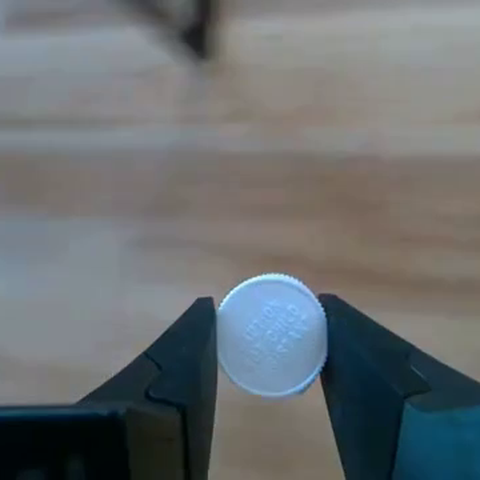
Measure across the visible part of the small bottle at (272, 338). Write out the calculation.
Actual size ≈ 2.7 cm
Opposite edges: (272, 274), (272, 396)
Size in the image = 396 - 274 = 122 px
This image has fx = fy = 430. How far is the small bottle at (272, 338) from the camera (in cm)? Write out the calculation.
Depth = focal length · actual size / size in the image = 430 · 2.7 / 122 = 9.5 cm
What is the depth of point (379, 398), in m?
0.068
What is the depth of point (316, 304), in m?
0.099
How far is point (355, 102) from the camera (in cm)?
18.3
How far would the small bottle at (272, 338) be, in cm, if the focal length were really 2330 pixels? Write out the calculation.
Depth = focal length · actual size / size in the image = 2330 · 2.7 / 122 = 51.6 cm
